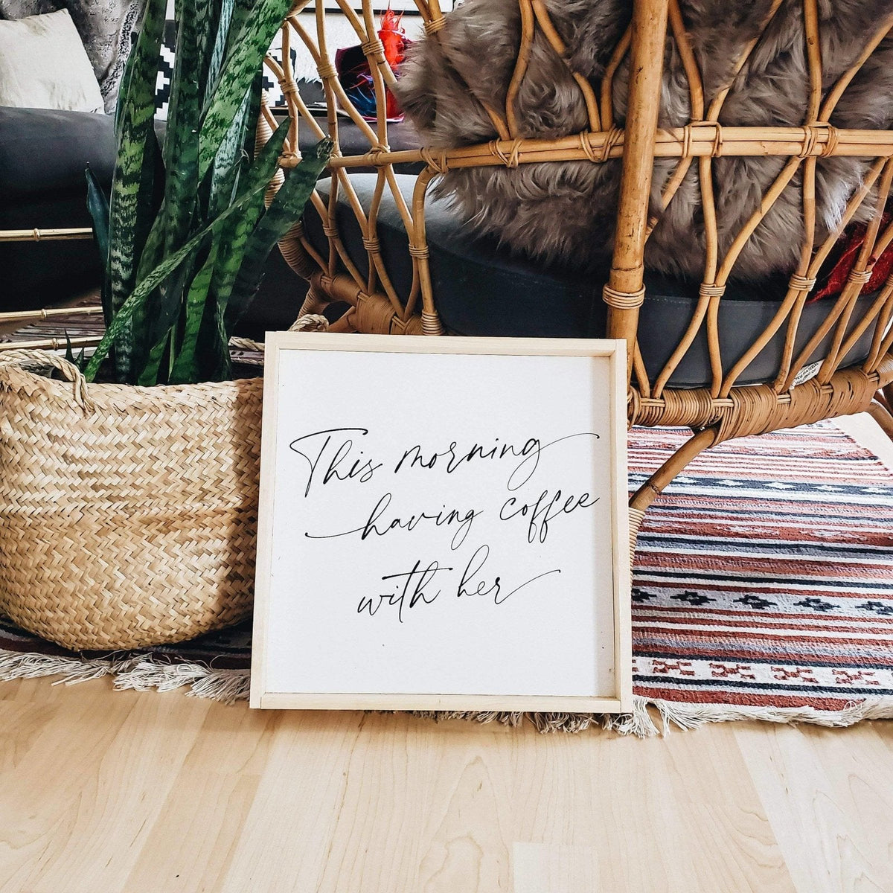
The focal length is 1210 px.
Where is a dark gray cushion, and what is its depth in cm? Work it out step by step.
Location: (564, 295)
Endpoints: (305, 223), (863, 357)
Span in pixels = √((863 - 305)² + (357 - 223)²) = 574 px
Physical span ≈ 65.6 cm
Depth = focal length · physical span / span in pixels = 1210 · 65.6 / 574 = 138.3 cm
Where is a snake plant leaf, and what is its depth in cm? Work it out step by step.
Location: (187, 248)
Endpoints: (84, 375), (287, 121)
Span in pixels = √((287 - 84)² + (375 - 121)²) = 325 px
Physical span ≈ 35.2 cm
Depth = focal length · physical span / span in pixels = 1210 · 35.2 / 325 = 131.1 cm
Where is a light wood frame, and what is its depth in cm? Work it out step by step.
Location: (615, 525)
Endpoints: (312, 335), (580, 710)
Span in pixels = √((580 - 312)² + (710 - 335)²) = 461 px
Physical span ≈ 50.0 cm
Depth = focal length · physical span / span in pixels = 1210 · 50.0 / 461 = 131.2 cm
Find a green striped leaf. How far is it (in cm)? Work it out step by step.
Location: (276, 227)
Endpoints: (228, 327), (324, 139)
Span in pixels = √((324 - 228)² + (327 - 139)²) = 211 px
Physical span ≈ 24.1 cm
Depth = focal length · physical span / span in pixels = 1210 · 24.1 / 211 = 138.2 cm
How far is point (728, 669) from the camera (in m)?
1.415
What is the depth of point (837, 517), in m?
1.879
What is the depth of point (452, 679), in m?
1.286
